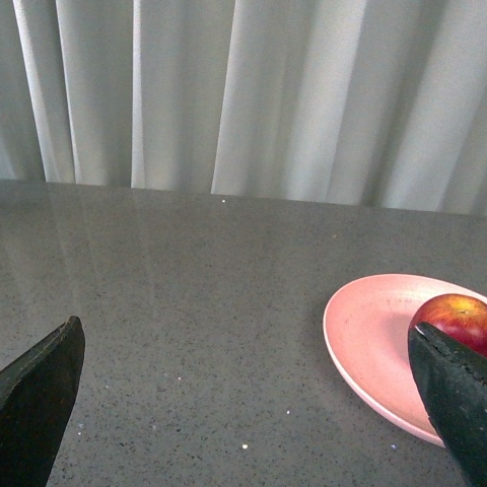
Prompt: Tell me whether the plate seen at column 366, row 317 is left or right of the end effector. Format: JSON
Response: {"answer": "right"}

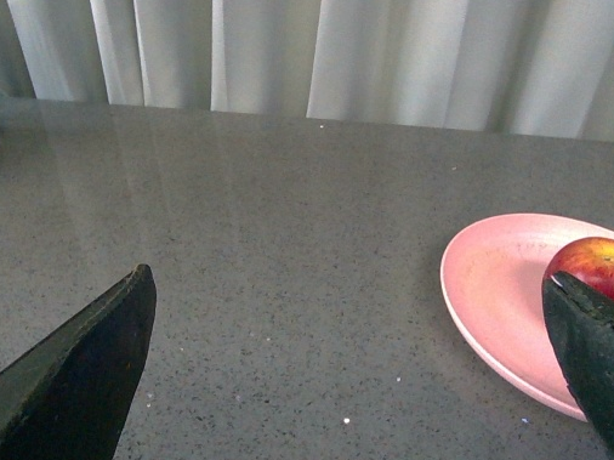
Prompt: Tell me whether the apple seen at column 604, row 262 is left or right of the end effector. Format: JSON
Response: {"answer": "right"}

